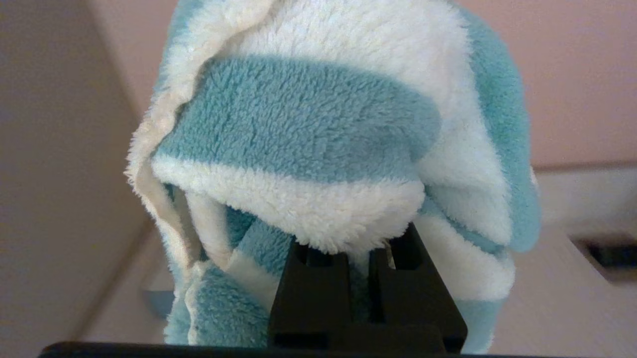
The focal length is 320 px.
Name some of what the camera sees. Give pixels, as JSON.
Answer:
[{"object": "cloth", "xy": [318, 129]}]

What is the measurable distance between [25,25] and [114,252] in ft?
1.15

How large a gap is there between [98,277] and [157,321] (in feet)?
0.54

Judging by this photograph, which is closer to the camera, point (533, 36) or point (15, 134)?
point (15, 134)

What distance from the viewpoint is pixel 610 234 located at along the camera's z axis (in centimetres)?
71.7

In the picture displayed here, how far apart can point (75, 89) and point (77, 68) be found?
34mm

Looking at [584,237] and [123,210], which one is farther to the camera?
[584,237]

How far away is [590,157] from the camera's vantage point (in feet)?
2.33

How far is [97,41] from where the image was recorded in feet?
1.69

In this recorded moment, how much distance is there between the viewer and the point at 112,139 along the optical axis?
557mm

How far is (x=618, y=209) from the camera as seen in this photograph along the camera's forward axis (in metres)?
0.75

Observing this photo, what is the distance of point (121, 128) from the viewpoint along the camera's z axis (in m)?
0.58

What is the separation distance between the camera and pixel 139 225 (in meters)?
0.62

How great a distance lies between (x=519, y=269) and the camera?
66.9 cm

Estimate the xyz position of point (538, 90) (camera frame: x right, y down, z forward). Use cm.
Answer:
(41.5, -17.4, 61.2)

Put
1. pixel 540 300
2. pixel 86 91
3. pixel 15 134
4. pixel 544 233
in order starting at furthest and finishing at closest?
pixel 544 233
pixel 540 300
pixel 86 91
pixel 15 134

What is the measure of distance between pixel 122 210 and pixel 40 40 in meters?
0.28

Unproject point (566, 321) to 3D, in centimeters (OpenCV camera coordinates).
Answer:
(44.0, 24.9, 57.4)
